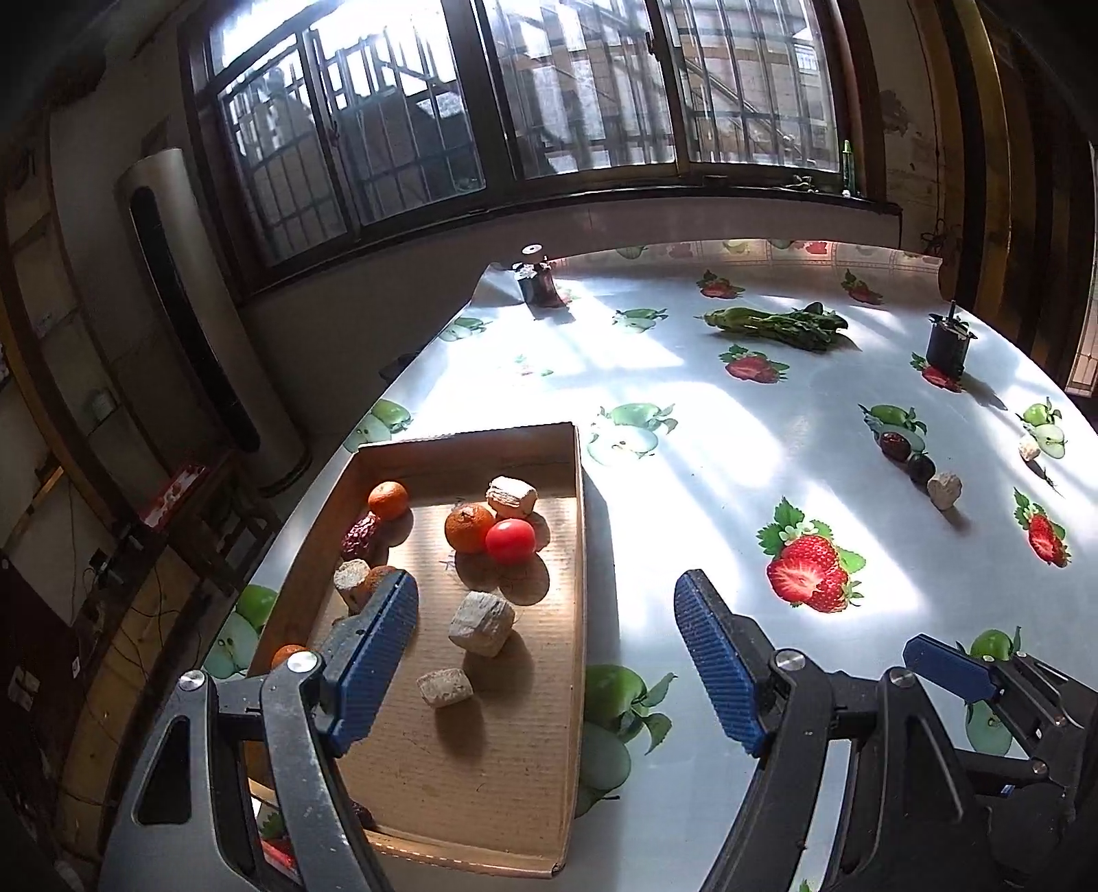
Would you mind estimating how wide the red tomato is in cm?
Best guess: 3.3 centimeters.

What distance separates the red date from the camera in cm?
Approximately 28.6 centimeters.

Let me check the distance from the red tomato @ (511, 541) to the red date @ (360, 534). (Unit: cm)
approx 11.7 centimeters

